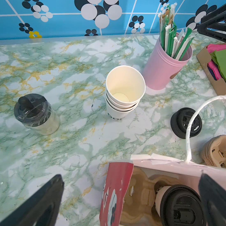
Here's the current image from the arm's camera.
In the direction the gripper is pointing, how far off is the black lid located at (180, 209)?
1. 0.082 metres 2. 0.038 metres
1

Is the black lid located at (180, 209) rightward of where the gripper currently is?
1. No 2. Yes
2

